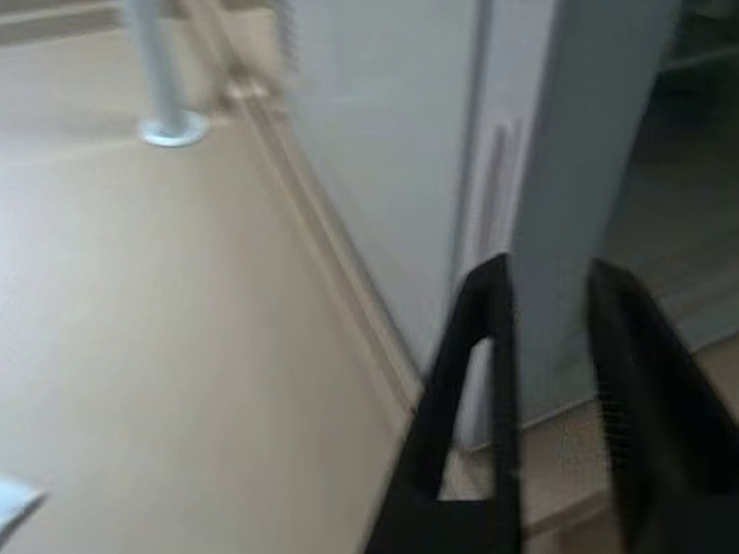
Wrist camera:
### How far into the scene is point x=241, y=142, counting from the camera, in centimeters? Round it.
75 cm

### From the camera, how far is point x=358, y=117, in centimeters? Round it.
50 cm

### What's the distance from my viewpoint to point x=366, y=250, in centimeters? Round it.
59 cm

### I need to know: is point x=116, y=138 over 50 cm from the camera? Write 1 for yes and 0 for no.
1

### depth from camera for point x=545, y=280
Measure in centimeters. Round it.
37 cm

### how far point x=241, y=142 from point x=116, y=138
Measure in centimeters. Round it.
12 cm

